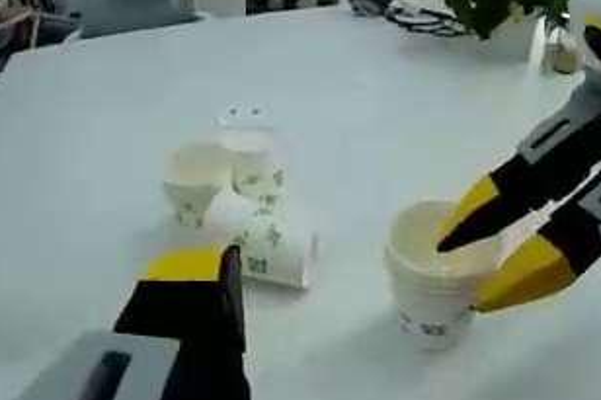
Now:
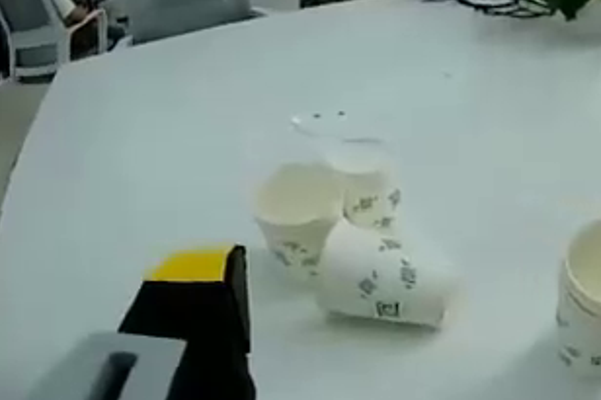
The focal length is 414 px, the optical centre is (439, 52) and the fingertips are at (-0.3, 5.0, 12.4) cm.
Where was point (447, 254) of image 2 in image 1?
[323, 232]
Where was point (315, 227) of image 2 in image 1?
[203, 192]
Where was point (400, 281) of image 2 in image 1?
[267, 241]
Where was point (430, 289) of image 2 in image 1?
[291, 250]
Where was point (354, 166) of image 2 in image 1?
[241, 146]
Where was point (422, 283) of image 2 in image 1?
[284, 244]
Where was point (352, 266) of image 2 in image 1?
[229, 225]
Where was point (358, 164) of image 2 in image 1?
[245, 145]
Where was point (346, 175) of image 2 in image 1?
[234, 152]
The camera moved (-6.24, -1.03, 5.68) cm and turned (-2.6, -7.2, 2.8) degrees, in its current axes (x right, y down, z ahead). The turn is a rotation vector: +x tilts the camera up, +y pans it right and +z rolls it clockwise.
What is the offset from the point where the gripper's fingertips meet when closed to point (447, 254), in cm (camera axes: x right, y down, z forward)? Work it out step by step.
In image 1: (323, 232)
Lens distortion: too large to triangulate
Depth by eye ≈ 31.6 cm
Right of the camera ≈ 0.7 cm
Down from the camera ≈ 16.8 cm
From the fingertips = (right, down, depth) - fingertips = (0.7, 16.8, 31.6) - (-0.3, 5.0, 12.4) = (1.0, 11.8, 19.2) cm
Is that point where the fingertips would close? no
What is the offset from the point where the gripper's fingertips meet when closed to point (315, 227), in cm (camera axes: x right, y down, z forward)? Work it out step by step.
In image 1: (203, 192)
Lens distortion: too large to triangulate
Depth by eye ≈ 24.7 cm
Right of the camera ≈ -8.2 cm
Down from the camera ≈ 11.5 cm
From the fingertips = (right, down, depth) - fingertips = (-8.2, 11.5, 24.7) - (-0.3, 5.0, 12.4) = (-7.9, 6.5, 12.3) cm
Is that point where the fingertips would close? no
